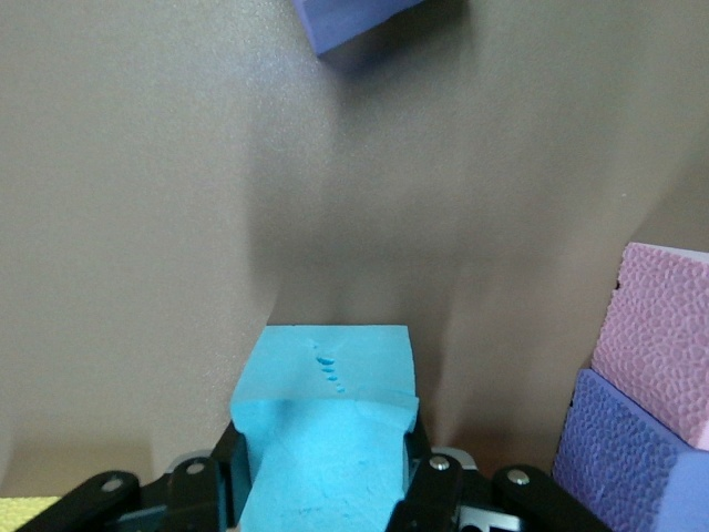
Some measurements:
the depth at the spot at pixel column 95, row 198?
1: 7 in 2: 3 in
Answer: 1
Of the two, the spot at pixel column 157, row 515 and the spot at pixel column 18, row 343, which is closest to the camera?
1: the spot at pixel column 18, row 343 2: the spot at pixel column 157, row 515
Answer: 2
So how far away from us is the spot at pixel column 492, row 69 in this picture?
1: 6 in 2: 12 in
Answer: 1
